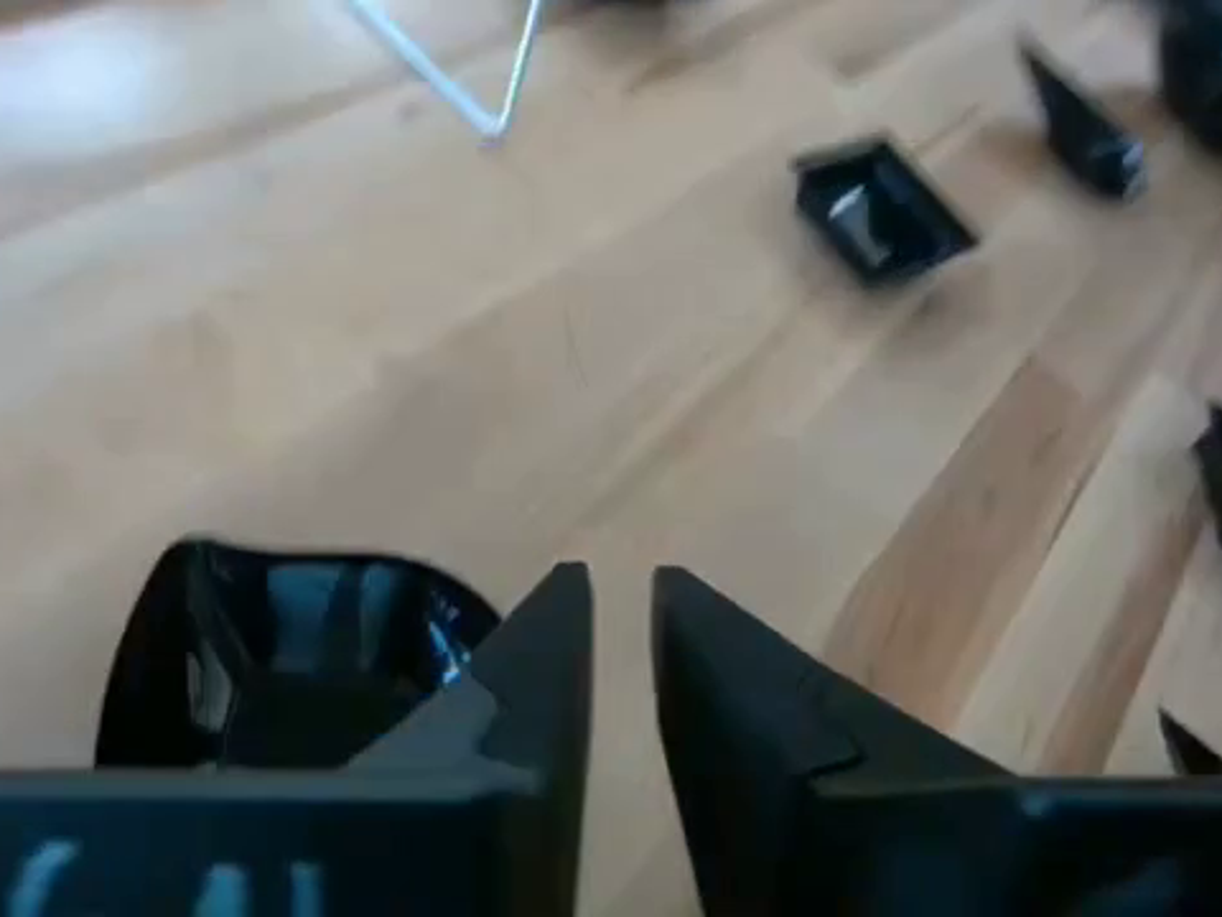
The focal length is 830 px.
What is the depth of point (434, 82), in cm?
29.3
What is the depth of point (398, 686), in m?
0.173
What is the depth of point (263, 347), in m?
0.223
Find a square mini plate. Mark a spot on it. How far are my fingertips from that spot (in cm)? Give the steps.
Where the fingertips would meet: pixel (634, 610), depth: about 11.0 cm
Square mini plate: pixel (866, 199), depth: about 32.7 cm
Ahead = object depth - fingertip depth = 32.7 - 11.0 = 21.7 cm
Right of the fingertips: about 11.3 cm
Down from the fingertips: about -12.5 cm
Distance = sqrt(ahead^2 + right^2 + down^2) = sqrt(21.7^2 + 11.3^2 + (-12.5)^2) = 27.5 cm
